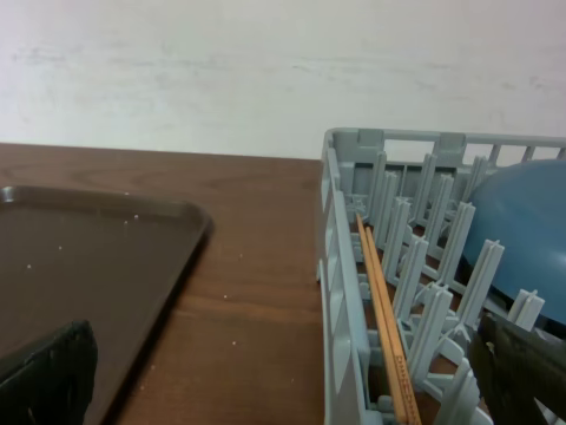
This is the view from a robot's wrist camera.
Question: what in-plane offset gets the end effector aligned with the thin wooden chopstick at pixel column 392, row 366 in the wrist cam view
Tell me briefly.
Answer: About 7.8 cm right and 13.3 cm down.

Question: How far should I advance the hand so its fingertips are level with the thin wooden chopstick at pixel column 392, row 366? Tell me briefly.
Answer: About 12.1 cm, forward only.

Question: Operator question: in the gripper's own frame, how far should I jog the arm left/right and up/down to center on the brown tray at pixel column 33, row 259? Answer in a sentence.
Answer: You'd move 24.6 cm left and 13.1 cm down.

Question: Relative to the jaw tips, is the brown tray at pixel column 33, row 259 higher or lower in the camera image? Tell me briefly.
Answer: The brown tray at pixel column 33, row 259 is higher in the camera image.

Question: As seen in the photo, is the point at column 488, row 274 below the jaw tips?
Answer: No.

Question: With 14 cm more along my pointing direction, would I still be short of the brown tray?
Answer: yes

